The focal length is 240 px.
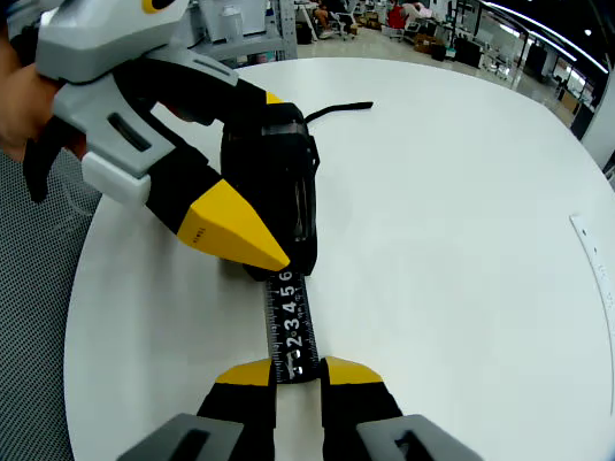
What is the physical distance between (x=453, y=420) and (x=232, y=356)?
0.14m

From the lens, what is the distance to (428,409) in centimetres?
9.9

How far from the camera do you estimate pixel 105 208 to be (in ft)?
0.65

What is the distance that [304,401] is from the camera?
108mm

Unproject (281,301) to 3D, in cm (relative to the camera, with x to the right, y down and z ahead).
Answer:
(-1.4, 3.8, 12.7)

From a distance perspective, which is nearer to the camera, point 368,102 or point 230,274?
point 230,274

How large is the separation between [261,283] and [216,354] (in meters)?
0.05

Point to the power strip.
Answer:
[602,296]

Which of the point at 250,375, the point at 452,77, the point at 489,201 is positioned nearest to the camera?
the point at 250,375

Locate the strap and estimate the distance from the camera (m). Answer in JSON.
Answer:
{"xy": [337, 108], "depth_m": 0.258}

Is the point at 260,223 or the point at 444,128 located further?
the point at 444,128

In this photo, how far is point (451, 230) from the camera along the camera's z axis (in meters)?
0.17

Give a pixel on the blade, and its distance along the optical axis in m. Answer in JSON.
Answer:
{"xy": [290, 324], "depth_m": 0.119}

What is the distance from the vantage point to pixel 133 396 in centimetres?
10.2

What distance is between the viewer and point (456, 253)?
6.09 inches

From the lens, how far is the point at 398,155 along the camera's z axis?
0.21 metres

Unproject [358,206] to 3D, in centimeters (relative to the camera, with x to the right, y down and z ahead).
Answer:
(3.8, -1.8, 18.0)

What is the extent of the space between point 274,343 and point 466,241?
15.5 centimetres

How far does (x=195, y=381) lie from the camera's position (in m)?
0.11

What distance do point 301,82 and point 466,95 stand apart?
302 millimetres

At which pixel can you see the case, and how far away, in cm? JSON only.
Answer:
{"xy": [269, 191], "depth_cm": 10.2}
